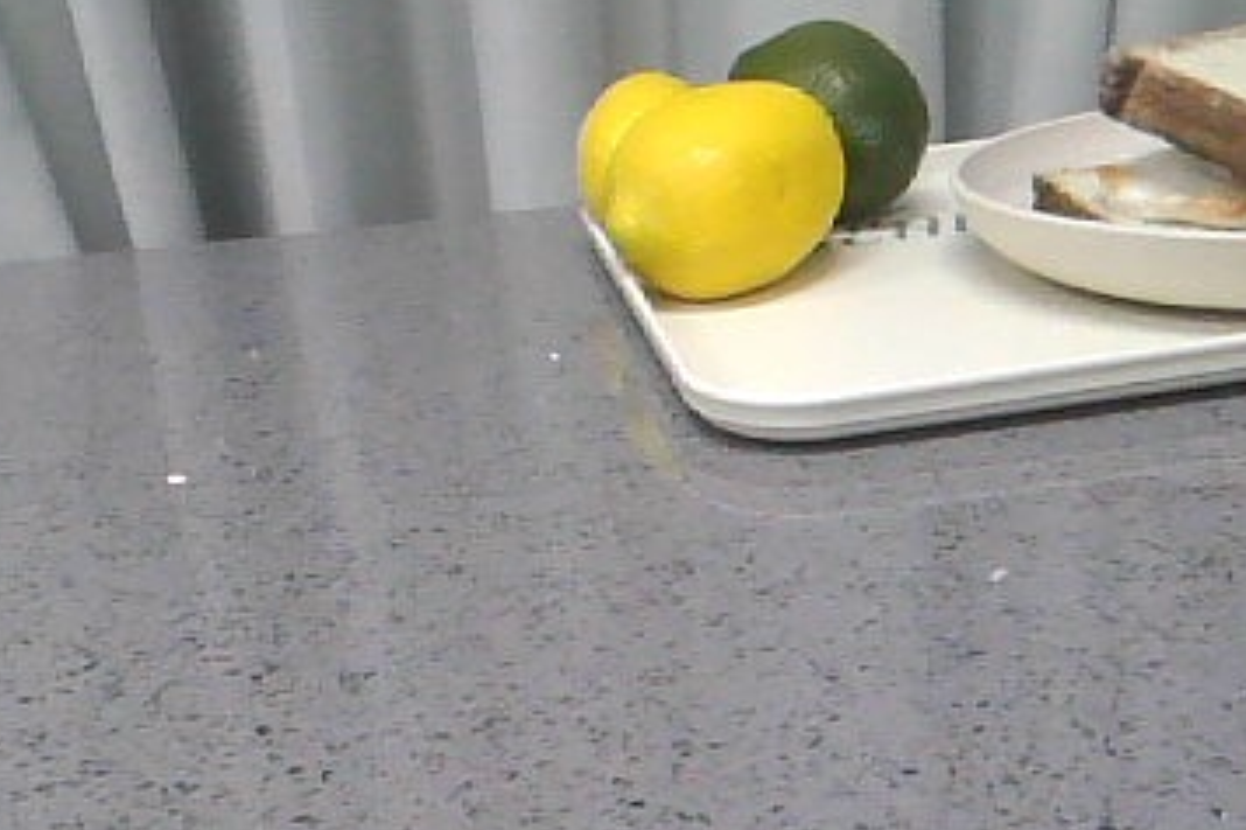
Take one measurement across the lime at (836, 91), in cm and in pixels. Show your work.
True size ≈ 6.8 cm
Edges: (789, 29), (906, 183)
Size in the image = √((906 - 789)² + (183 - 29)²) = 193 px
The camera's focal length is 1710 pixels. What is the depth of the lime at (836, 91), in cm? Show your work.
Depth = focal length · true size / size in the image = 1710 · 6.8 / 193 = 60.2 cm
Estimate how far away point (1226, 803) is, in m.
0.27
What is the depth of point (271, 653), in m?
0.34
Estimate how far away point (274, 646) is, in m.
0.35
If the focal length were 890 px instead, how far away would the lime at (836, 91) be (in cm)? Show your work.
Depth = focal length · true size / size in the image = 890 · 6.8 / 193 = 31.4 cm
